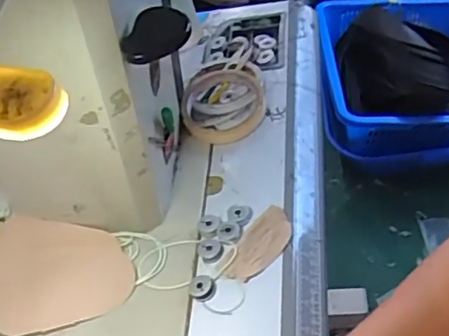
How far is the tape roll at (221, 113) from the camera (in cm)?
64.5
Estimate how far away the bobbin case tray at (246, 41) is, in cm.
73.0
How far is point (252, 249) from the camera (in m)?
0.530
